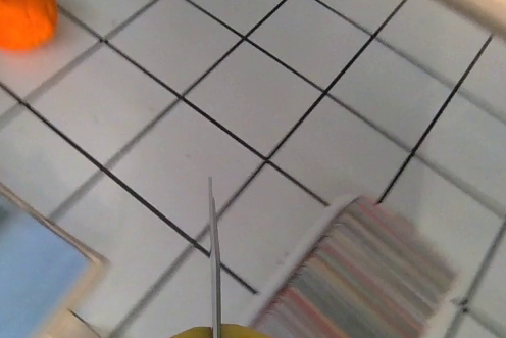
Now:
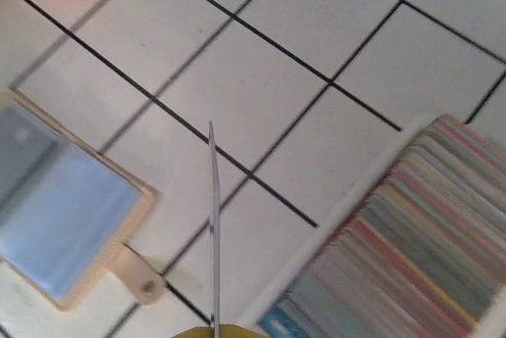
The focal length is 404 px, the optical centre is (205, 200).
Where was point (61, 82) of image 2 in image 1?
[14, 150]
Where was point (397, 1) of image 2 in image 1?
[321, 93]
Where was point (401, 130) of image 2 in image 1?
[328, 205]
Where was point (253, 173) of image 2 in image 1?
[197, 242]
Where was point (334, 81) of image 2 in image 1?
[269, 159]
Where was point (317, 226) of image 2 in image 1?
[257, 293]
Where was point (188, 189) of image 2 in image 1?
[135, 257]
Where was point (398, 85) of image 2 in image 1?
[324, 165]
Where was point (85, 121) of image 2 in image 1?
[36, 188]
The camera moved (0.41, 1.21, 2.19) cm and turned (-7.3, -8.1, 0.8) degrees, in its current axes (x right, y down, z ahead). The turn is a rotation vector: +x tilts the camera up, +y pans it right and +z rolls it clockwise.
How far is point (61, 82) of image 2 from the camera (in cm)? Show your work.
In image 1: (14, 150)
Lens distortion: small
Corrected for the turn = (14, 150) rotated by (7.3, 8.1, -0.8) degrees = (75, 103)
Disparity in y = 103 - 82 = 21 px
Pixels from centre = 103 - 200 = -97 px
Depth = (focal length × move down - pixels from centre × move ahead) / disparity = (404 × 1.21 - (-97) × 2.19) / 21 = (488.84 - (-212.43)) / 21 = 701.27 / 21 = 33.4 cm
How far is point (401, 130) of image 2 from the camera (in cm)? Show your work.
In image 1: (328, 205)
Lens distortion: small
Corrected for the turn = (328, 205) rotated by (7.3, 8.1, -0.8) degrees = (395, 150)
Disparity in y = 150 - 130 = 20 px
Pixels from centre = 150 - 200 = -50 px
Depth = (focal length × move down - pixels from centre × move ahead) / disparity = (404 × 1.21 - (-50) × 2.19) / 20 = (488.84 - (-109.5)) / 20 = 598.34 / 20 = 29.9 cm
